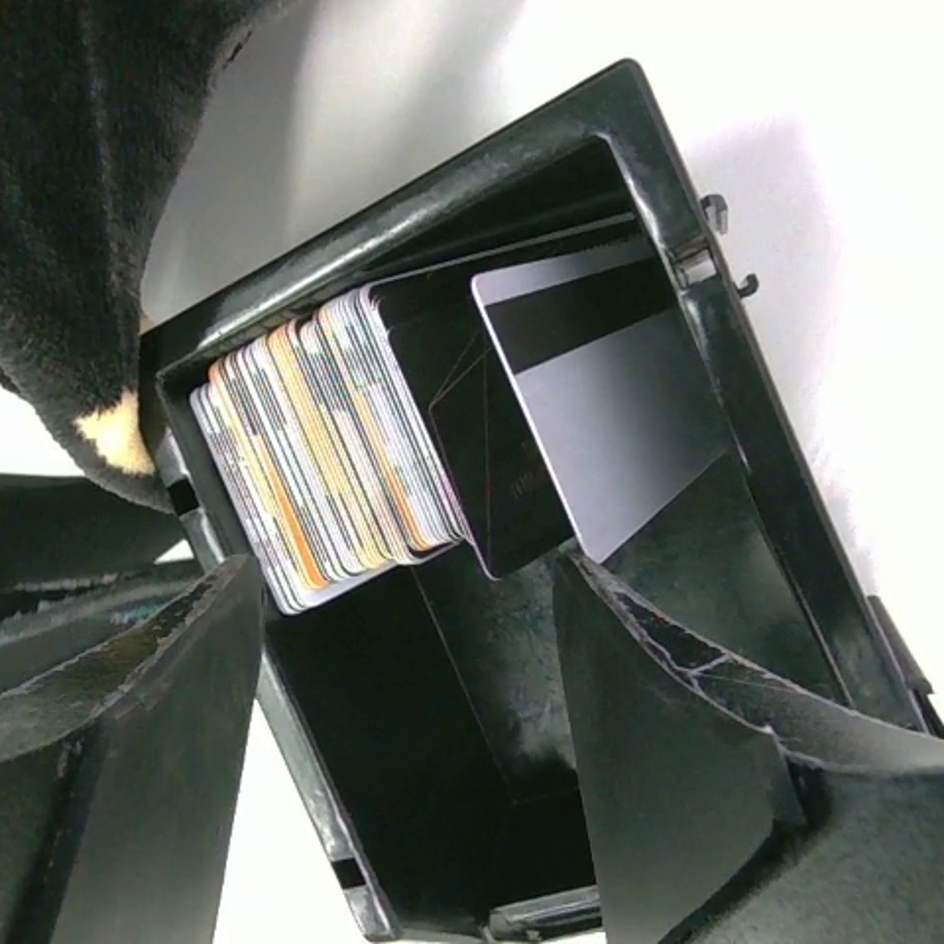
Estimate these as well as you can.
fingertip plane to the black open-topped box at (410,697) (m) = 0.016
